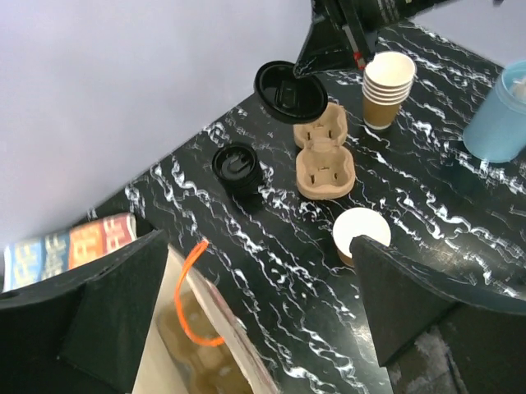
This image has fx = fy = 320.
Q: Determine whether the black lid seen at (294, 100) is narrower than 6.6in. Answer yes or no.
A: yes
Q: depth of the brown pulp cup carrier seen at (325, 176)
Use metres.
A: 0.637m
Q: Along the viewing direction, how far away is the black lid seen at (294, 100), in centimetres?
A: 39.1cm
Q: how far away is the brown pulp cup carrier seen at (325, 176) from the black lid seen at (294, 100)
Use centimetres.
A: 27.0cm
